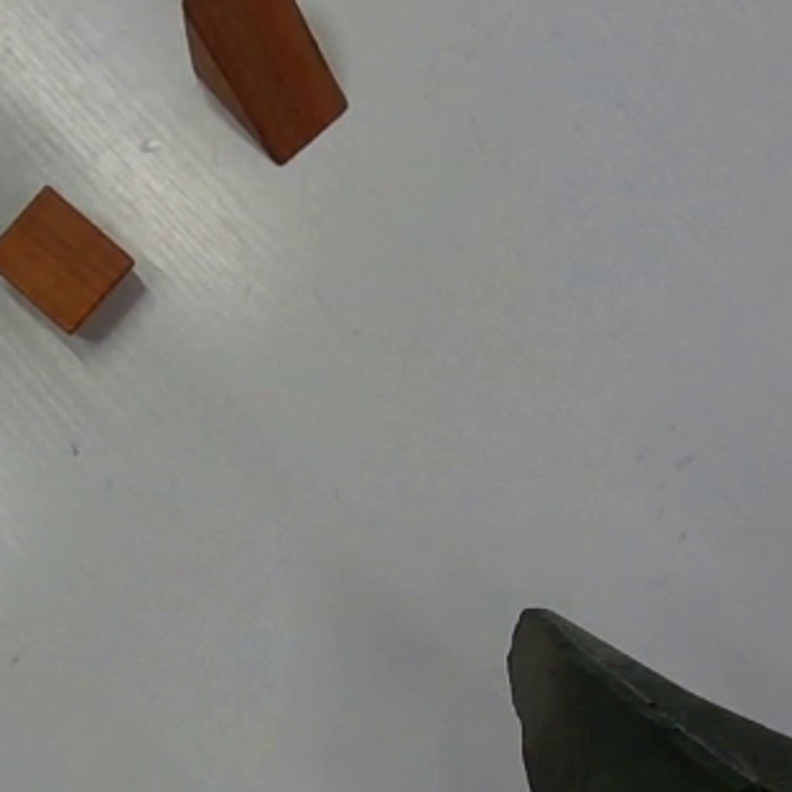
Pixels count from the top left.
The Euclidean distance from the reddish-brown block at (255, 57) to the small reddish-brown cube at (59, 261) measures 8.3 cm.
